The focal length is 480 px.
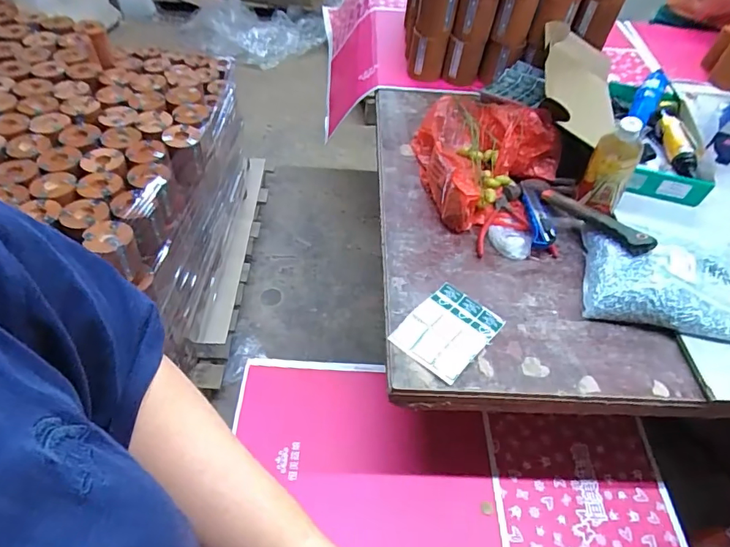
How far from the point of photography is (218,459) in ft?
0.88

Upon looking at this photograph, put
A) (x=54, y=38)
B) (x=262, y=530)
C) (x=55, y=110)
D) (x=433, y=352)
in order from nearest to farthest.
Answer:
(x=262, y=530), (x=433, y=352), (x=55, y=110), (x=54, y=38)

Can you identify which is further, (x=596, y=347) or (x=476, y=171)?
(x=476, y=171)

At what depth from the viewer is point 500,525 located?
2.345ft

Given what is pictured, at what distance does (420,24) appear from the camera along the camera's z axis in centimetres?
108.3

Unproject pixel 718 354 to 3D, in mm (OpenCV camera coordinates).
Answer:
(481, 110, 654)

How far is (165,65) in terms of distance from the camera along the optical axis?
54.53 inches

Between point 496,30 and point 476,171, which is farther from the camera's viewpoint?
point 496,30

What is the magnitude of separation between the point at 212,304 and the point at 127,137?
0.51 meters

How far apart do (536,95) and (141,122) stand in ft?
2.78

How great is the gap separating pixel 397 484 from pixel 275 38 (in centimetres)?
256.7

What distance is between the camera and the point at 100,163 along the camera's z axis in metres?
0.93

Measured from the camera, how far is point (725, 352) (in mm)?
658

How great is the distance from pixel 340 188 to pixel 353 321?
1.972 feet

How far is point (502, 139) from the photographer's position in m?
0.88

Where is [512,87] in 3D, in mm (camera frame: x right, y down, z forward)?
(316, -400, 1027)

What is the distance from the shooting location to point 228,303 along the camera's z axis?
1.37m

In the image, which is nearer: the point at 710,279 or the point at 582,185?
the point at 710,279

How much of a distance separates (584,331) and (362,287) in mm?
935

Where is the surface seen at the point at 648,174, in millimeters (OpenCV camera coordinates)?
(521, -182, 882)

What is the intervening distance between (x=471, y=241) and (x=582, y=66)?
1.869 ft

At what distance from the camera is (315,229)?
179.0 cm

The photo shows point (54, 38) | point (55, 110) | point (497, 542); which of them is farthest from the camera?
point (54, 38)
